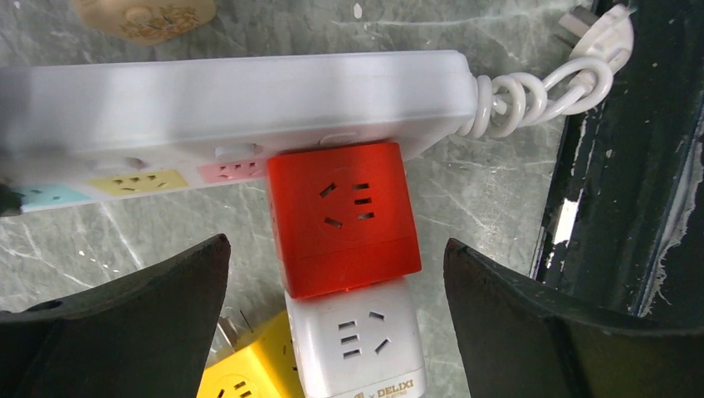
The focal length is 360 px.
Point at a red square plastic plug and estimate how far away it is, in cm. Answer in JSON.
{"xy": [343, 224], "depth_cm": 14.3}
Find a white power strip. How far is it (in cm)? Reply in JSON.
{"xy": [120, 130], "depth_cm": 11.5}
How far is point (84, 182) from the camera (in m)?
0.134
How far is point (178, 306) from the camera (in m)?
0.103
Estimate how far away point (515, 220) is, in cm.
23.1
